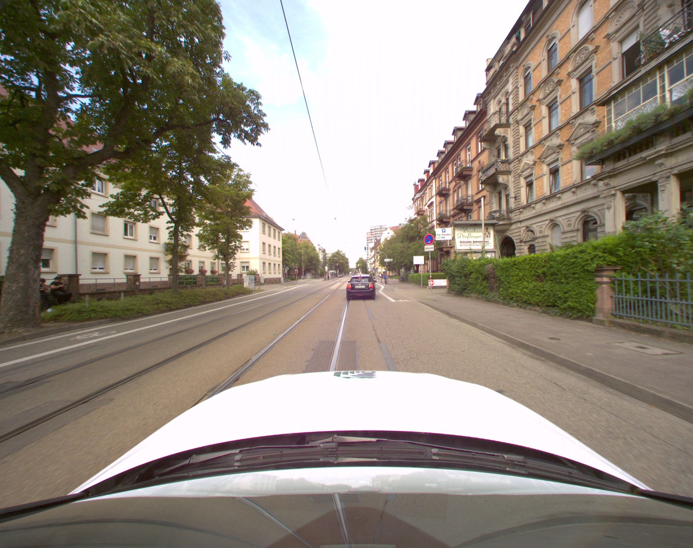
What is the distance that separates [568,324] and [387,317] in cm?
494

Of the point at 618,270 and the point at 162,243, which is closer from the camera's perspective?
the point at 618,270

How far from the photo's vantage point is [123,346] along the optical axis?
18.9ft

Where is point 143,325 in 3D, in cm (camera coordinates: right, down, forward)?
(-697, 176, 868)

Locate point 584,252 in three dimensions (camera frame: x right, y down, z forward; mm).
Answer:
(6138, -522, 6822)

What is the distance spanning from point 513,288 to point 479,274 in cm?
268

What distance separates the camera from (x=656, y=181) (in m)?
8.68

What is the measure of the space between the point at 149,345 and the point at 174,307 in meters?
7.85

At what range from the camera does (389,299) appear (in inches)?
617

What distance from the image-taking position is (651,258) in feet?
19.5

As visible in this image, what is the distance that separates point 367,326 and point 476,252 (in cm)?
1220

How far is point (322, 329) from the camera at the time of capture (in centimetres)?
718

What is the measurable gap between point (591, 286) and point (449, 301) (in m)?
6.63

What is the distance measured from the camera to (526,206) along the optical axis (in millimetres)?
18294

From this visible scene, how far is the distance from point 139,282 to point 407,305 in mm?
16853

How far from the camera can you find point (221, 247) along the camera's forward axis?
68.7 ft

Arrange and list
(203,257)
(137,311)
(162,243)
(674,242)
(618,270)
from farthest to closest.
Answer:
(203,257) → (162,243) → (137,311) → (618,270) → (674,242)

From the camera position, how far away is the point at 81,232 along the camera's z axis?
18838 millimetres

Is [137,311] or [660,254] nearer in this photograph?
[660,254]

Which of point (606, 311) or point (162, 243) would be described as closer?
point (606, 311)

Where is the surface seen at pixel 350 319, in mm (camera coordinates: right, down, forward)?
(-28, 1582, 8902)

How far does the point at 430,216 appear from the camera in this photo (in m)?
34.7

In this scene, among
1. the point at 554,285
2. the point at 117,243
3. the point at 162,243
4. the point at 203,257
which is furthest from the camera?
the point at 203,257
